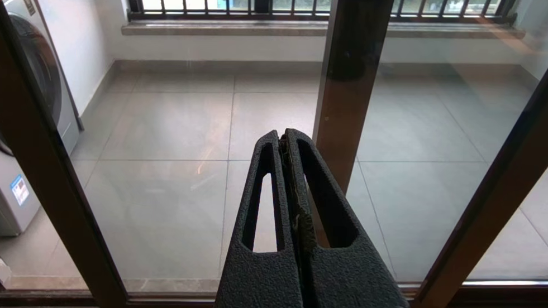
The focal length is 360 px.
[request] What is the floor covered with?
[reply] Large light grey tiles
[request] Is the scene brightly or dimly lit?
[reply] Brightly lit, by daylight
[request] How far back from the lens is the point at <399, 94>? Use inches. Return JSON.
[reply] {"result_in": 22.1}
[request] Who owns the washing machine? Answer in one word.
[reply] Unknown
